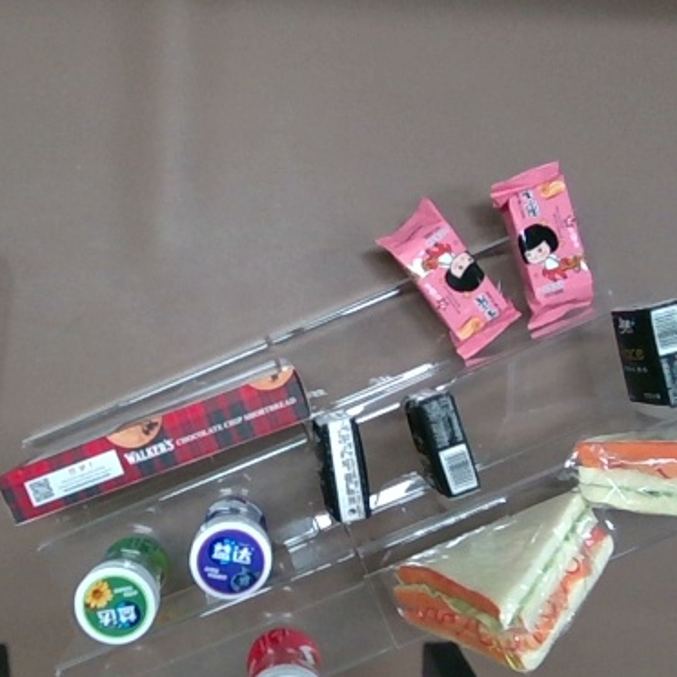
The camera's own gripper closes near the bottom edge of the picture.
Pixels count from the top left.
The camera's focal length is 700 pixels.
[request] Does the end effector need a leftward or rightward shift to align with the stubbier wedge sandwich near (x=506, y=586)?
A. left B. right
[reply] B
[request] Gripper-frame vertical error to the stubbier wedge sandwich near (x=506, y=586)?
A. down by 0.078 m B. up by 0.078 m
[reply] A
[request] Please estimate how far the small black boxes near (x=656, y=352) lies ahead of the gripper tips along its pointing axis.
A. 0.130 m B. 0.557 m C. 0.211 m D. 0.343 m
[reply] D
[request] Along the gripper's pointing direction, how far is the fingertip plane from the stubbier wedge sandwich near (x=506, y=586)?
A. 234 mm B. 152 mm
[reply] A
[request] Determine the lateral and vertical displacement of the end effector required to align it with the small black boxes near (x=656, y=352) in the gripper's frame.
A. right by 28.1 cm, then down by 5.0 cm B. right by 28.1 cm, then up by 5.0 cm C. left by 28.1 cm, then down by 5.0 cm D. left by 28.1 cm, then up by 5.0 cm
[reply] B
